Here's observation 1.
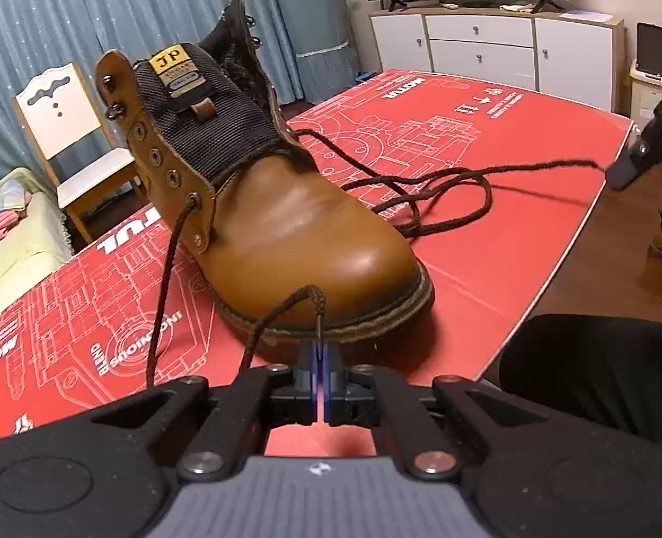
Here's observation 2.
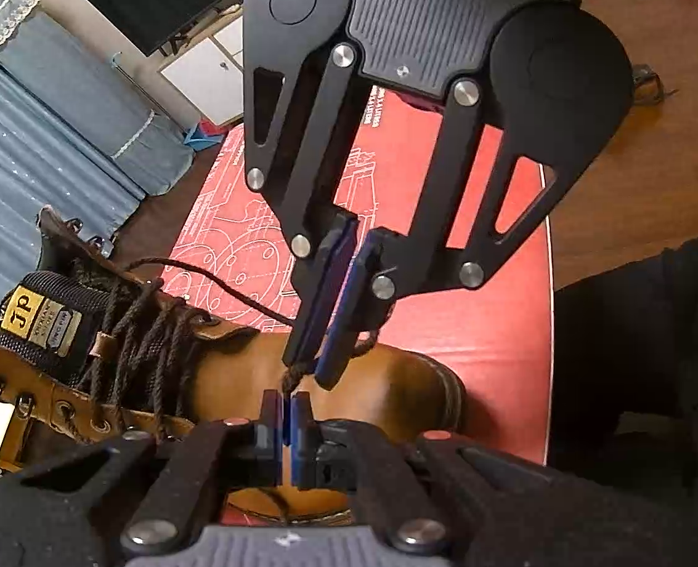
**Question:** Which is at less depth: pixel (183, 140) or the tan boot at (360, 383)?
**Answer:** tan boot at (360, 383)

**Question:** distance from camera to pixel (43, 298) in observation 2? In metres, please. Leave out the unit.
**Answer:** 0.212

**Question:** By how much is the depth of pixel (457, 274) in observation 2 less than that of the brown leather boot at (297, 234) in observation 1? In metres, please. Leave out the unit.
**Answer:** 0.083

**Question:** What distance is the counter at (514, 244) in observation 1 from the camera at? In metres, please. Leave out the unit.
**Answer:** 0.256

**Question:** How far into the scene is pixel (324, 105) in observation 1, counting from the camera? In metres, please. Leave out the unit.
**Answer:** 0.543

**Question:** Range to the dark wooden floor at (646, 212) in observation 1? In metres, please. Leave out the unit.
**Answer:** 1.065

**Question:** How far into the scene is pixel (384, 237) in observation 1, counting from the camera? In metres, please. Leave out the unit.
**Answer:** 0.204

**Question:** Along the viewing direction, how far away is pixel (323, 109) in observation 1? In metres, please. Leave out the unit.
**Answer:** 0.529

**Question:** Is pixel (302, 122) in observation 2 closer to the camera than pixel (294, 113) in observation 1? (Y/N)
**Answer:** Y

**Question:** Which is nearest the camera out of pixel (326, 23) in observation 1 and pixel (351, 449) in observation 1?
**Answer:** pixel (351, 449) in observation 1

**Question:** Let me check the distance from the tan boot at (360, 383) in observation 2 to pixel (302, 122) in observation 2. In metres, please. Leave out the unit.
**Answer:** 0.119

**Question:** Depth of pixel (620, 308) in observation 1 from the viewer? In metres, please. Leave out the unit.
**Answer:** 0.849

